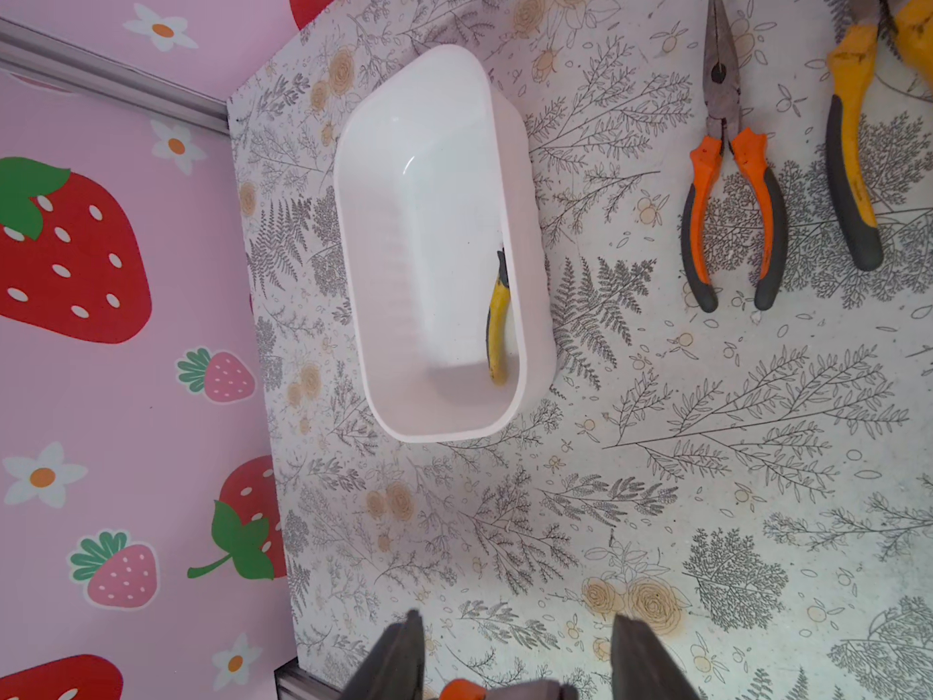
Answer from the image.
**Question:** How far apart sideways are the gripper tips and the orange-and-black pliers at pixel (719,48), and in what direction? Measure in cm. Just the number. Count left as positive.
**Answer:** -11.6

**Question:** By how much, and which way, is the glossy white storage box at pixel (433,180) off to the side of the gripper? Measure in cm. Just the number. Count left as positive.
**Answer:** 7.2

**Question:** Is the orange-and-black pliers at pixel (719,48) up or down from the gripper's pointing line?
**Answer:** up

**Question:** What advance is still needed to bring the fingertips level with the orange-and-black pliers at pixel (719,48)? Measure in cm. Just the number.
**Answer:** 24.9

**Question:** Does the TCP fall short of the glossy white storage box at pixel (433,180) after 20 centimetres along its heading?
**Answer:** yes

